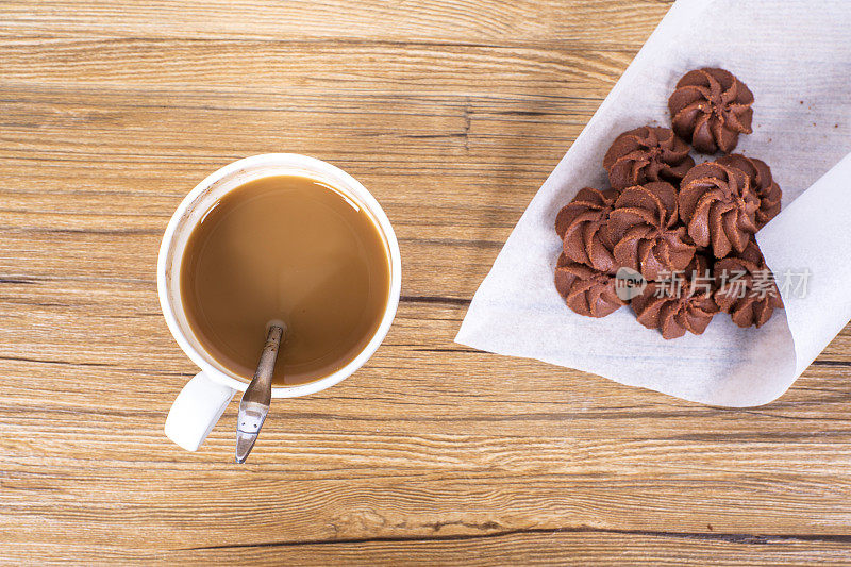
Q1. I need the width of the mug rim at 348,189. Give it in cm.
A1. around 8.4 centimetres

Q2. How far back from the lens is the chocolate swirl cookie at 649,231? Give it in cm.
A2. around 28.8 centimetres

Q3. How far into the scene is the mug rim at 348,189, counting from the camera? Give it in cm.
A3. around 26.8 centimetres

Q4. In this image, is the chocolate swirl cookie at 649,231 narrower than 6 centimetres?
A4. yes

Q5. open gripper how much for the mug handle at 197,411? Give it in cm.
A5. around 1.6 centimetres

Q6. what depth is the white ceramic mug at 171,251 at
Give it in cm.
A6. around 25.8 centimetres

